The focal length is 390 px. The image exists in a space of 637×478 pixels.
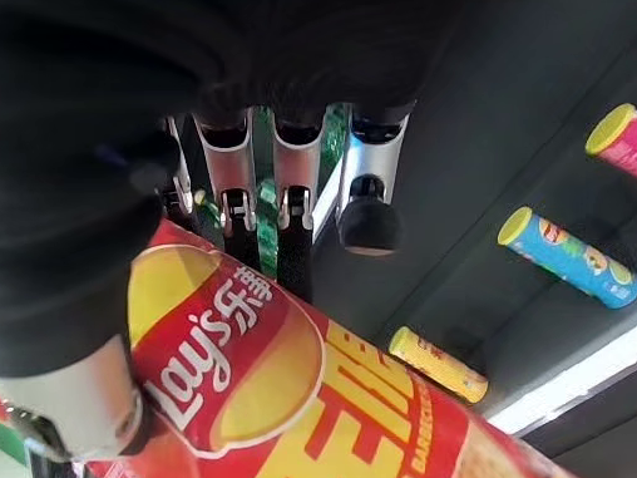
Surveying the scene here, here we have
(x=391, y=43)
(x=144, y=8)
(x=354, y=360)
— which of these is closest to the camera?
(x=144, y=8)

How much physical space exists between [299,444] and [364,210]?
0.225 ft

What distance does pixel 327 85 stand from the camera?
0.266 ft

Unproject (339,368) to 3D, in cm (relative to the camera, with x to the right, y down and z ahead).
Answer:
(0.5, 3.3, 10.2)

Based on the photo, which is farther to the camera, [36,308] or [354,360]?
[354,360]

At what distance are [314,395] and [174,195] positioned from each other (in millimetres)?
79

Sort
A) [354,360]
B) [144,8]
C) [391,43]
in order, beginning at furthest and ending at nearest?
[354,360], [391,43], [144,8]

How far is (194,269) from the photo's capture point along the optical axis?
0.336ft

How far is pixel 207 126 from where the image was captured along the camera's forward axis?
12.6cm

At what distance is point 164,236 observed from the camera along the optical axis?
107 millimetres

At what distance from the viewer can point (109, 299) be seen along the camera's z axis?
2.56 inches

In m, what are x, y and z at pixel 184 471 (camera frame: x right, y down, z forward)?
(-0.028, 0.049, 0.082)

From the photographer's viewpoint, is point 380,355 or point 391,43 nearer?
point 391,43

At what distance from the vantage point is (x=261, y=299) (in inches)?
4.23

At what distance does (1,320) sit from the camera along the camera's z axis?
5.7 centimetres

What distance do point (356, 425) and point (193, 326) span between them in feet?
0.15

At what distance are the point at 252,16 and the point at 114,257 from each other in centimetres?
4.3

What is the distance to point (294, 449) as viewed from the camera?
0.09 metres

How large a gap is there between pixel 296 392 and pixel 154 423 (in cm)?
3.2

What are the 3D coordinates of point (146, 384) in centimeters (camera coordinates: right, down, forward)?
(-3.8, 3.2, 8.4)

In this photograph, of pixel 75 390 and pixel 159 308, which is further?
pixel 159 308

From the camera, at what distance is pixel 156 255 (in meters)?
0.10

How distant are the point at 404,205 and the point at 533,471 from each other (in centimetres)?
78.4
